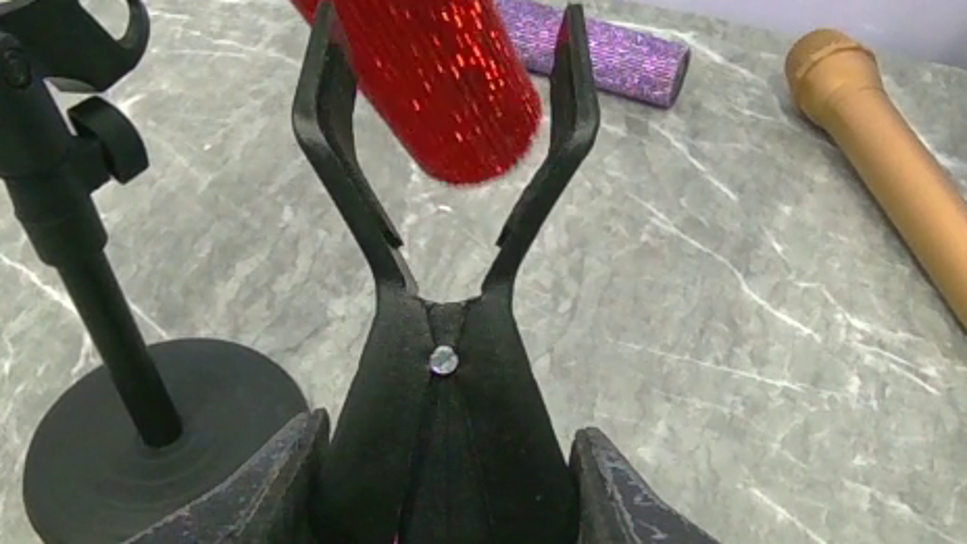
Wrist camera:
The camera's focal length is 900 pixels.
### Compute the depth of the gold microphone at (907, 186) in camera coordinates. I need it in cm.
About 44.7 cm

### what sideways move puts the gripper in line with the gold microphone at (907, 186)? I need it in cm.
20.9 cm to the right

### how far from the black clip stand at (444, 397) are the gripper tips right now
I need it in cm.
About 2.7 cm

